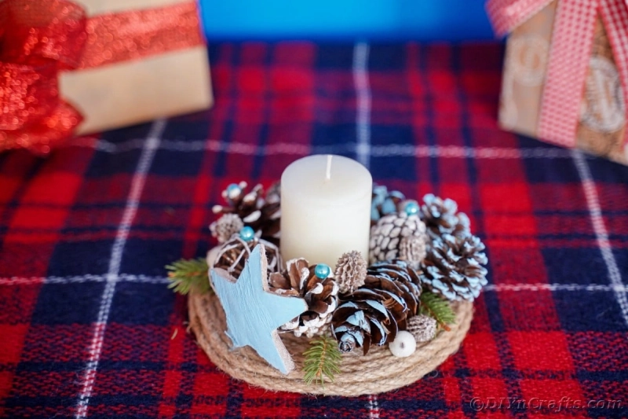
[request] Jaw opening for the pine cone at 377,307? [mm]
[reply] ~38 mm
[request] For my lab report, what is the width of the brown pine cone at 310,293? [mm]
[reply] ~44 mm
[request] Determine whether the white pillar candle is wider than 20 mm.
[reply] yes
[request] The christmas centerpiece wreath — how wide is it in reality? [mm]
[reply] ~190 mm
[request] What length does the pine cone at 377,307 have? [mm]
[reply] ~67 mm
